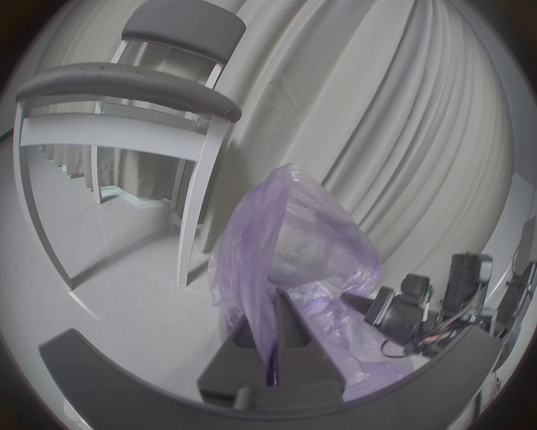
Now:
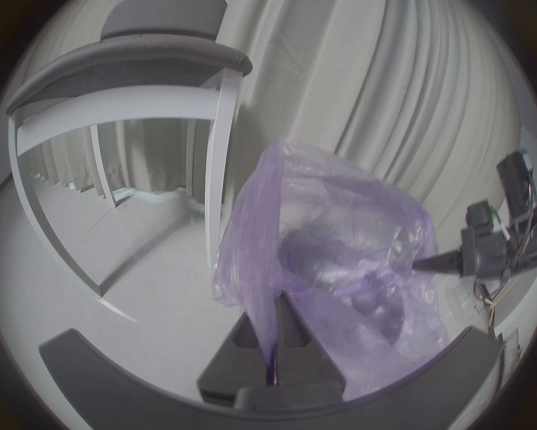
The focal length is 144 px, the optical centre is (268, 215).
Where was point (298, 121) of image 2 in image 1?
[284, 162]
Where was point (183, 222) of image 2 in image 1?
[161, 235]
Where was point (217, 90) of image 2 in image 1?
[204, 134]
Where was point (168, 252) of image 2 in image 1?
[141, 261]
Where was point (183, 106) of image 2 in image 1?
[171, 144]
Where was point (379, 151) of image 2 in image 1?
[356, 201]
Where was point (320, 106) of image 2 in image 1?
[307, 152]
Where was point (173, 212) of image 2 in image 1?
[154, 223]
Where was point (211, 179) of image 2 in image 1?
[188, 212]
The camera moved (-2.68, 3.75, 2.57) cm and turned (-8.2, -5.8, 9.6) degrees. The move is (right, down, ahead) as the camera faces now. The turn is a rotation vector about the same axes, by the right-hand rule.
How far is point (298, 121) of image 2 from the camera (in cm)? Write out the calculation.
Match in image 1: (284, 162)
Lens distortion: too large to triangulate
Depth by eye ≈ 34.1 cm
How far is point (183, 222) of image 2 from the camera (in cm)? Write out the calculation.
Match in image 1: (161, 235)
Lens distortion: too large to triangulate
Depth by eye ≈ 44.8 cm
